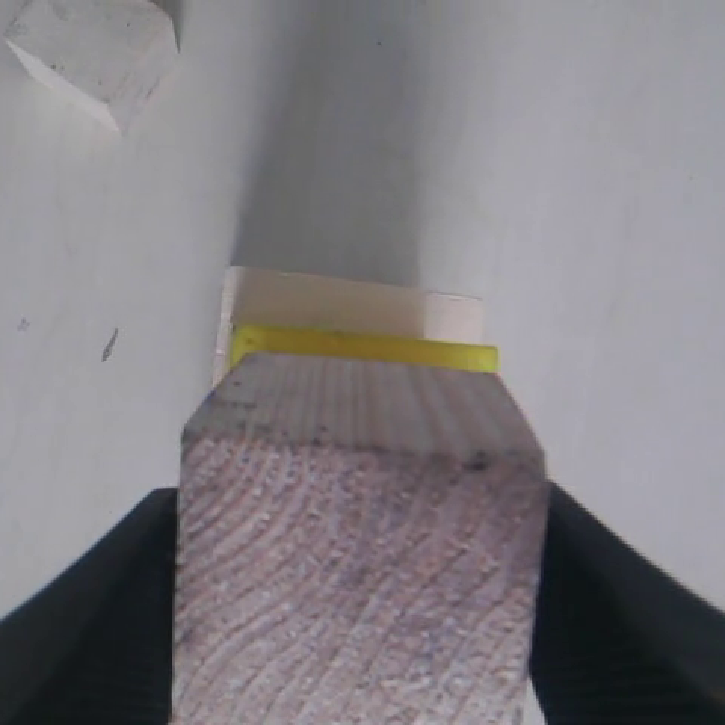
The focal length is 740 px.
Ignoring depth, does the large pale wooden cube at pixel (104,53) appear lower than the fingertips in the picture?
No.
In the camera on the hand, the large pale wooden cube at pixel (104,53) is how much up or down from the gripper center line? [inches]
Target offset 2.9 in up.
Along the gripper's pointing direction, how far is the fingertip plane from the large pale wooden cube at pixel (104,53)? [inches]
Roughly 6.8 in.
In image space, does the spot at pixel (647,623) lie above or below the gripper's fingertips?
In the picture, the spot at pixel (647,623) is below the gripper's fingertips.
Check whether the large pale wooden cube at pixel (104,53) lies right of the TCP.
No.
